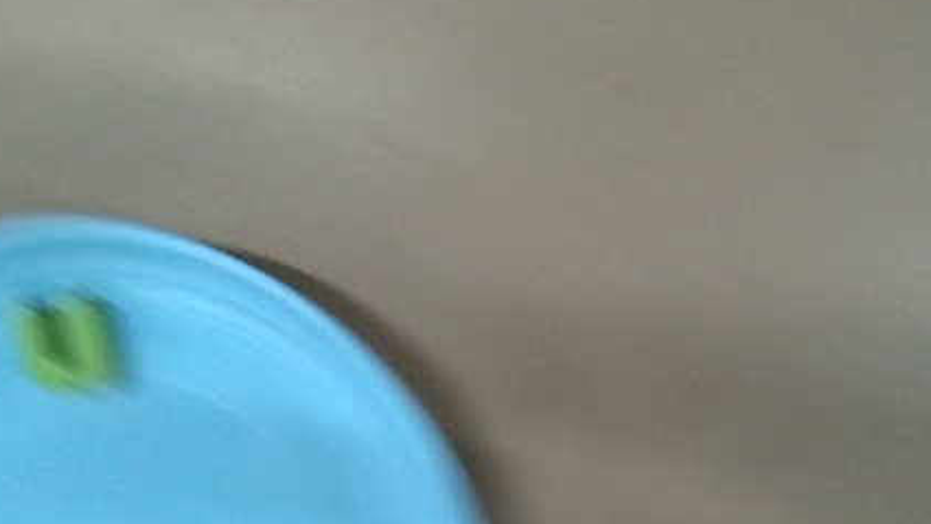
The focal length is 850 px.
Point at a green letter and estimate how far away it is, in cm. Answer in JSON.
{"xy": [69, 343], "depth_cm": 21.5}
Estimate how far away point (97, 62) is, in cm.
21.5
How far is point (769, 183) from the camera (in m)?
0.197
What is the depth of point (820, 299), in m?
0.200
